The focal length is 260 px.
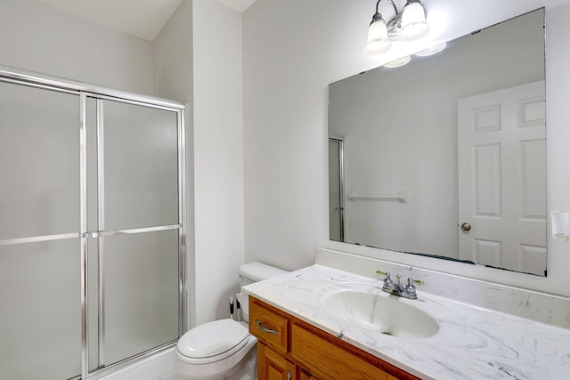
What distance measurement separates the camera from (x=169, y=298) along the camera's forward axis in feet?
6.50

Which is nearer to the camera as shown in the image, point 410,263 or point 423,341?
point 423,341

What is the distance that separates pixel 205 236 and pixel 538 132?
1.86 metres

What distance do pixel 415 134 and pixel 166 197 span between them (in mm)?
1687

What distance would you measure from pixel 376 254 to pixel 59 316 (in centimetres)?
208

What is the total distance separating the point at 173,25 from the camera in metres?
2.16

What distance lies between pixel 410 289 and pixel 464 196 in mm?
435

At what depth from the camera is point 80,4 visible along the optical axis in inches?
80.4

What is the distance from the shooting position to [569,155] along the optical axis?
0.83 m

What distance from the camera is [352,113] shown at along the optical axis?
1404 mm

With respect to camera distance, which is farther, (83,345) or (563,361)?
(83,345)

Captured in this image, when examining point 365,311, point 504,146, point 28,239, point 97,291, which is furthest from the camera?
point 97,291

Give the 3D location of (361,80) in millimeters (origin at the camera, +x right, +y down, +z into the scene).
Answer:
(391, -562, 1348)

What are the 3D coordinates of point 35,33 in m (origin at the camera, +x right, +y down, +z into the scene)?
(-1.89, -1.19, 1.99)

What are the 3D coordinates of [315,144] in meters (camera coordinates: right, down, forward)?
(0.19, -0.27, 1.59)

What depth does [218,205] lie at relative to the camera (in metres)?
2.02

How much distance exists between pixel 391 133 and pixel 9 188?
7.07 ft

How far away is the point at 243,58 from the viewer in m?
2.15

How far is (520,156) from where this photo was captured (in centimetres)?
90

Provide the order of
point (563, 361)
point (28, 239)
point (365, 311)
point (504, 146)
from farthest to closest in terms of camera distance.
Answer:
point (28, 239) > point (365, 311) > point (504, 146) > point (563, 361)

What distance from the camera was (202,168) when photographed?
6.35 ft

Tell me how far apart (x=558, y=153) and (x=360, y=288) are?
0.85 m

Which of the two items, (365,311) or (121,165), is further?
(121,165)
